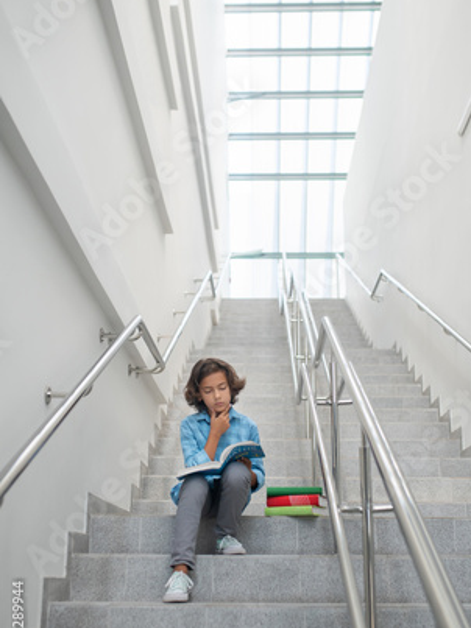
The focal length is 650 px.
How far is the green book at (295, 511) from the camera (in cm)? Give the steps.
Edges: (264, 512), (326, 511)
Physical span ≈ 20.9 cm
Span in the image = √((326 − 264)² + (512 − 511)²) = 62 px
Depth = focal length × physical span ÷ span in the image = 650 × 20.9 ÷ 62 = 219.1 cm
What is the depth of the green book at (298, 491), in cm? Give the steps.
Edges: (266, 491), (322, 489)
Physical span ≈ 20.0 cm
Span in the image = √((322 − 266)² + (491 − 489)²) = 56 px
Depth = focal length × physical span ÷ span in the image = 650 × 20.0 ÷ 56 = 232.1 cm
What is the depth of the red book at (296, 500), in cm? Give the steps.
Edges: (266, 501), (320, 500)
Physical span ≈ 18.7 cm
Span in the image = √((320 − 266)² + (501 − 500)²) = 54 px
Depth = focal length × physical span ÷ span in the image = 650 × 18.7 ÷ 54 = 225.1 cm
